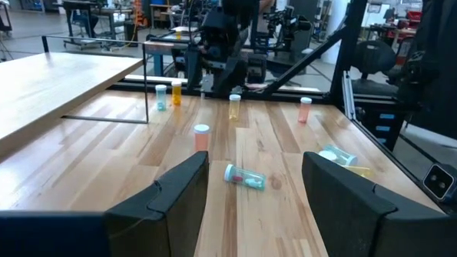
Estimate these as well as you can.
The white round cap near (x=202, y=129) lies roughly 33 centimetres from the fingertips.
